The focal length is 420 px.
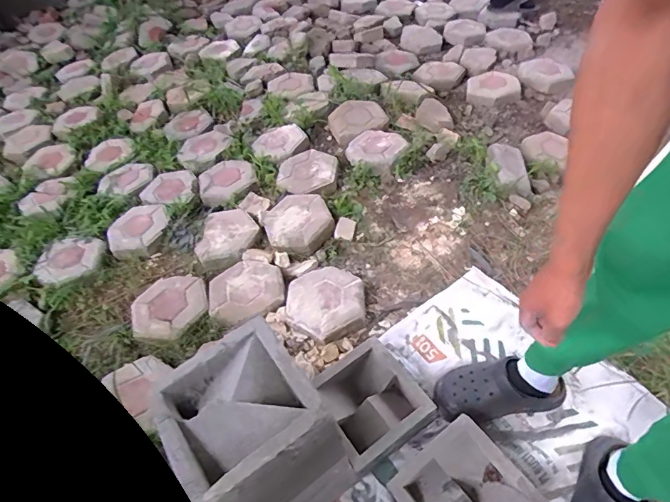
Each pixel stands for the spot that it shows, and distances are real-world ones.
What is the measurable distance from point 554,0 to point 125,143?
7.151 ft

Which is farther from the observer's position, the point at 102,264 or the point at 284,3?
the point at 284,3

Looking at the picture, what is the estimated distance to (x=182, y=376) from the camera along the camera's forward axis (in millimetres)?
591

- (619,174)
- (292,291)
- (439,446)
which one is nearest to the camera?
(619,174)

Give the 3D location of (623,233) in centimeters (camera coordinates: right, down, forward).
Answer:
(34.7, -2.1, 50.0)

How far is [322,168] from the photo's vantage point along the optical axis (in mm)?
1325

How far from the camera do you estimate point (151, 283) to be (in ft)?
3.69

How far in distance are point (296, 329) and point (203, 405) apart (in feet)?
1.49

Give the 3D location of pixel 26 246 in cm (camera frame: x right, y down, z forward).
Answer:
(-89.7, -1.3, 121.0)

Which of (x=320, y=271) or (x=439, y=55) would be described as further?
(x=439, y=55)

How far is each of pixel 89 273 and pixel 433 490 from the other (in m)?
1.02

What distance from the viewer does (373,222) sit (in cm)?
123.7

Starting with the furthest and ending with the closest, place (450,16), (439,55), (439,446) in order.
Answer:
(450,16), (439,55), (439,446)

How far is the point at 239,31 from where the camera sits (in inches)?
79.99

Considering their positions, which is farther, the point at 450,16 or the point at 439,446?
the point at 450,16

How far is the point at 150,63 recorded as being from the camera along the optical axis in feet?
5.95

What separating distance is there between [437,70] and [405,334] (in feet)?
4.24

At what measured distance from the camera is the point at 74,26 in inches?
74.60

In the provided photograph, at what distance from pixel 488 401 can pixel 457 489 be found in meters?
0.18

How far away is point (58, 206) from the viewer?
1.29 metres

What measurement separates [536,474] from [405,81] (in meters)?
1.43

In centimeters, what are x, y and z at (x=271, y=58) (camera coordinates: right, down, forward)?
(-28.6, -86.6, 186.8)

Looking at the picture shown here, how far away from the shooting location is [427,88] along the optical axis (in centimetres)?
168.5
